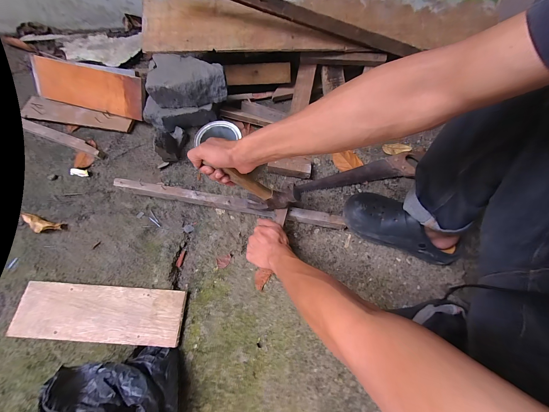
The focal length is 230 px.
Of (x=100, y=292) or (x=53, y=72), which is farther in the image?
(x=53, y=72)

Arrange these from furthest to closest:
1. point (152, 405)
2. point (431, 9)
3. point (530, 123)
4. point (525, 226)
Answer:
point (431, 9) > point (152, 405) > point (525, 226) > point (530, 123)

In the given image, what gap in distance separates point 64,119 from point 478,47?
3.101 feet

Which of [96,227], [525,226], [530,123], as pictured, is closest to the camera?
[530,123]

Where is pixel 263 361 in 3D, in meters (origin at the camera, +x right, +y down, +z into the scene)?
(-0.023, 0.323, 0.483)

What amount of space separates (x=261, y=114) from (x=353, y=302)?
58.0 cm

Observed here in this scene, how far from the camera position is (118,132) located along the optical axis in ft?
2.266

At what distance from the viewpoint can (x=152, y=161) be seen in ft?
2.147

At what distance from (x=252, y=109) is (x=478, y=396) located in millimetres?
693

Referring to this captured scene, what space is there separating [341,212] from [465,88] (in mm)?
425

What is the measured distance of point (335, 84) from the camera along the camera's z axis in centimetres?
68.6

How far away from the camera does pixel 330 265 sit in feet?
1.842

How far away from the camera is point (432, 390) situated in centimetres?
15.1

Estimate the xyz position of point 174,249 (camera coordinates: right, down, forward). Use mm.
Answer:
(-251, 110, 580)

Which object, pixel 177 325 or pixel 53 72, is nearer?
pixel 177 325

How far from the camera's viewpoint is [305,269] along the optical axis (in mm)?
327

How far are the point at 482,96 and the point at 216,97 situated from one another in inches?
22.88

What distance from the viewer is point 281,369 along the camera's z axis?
47.7 centimetres

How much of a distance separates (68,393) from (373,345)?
1.739 feet

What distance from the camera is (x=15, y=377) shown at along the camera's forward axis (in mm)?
472

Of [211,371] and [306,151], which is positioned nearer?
[306,151]

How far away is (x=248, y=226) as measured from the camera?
1.960 ft

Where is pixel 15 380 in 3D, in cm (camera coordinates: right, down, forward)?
(-52.6, 35.5, 47.1)
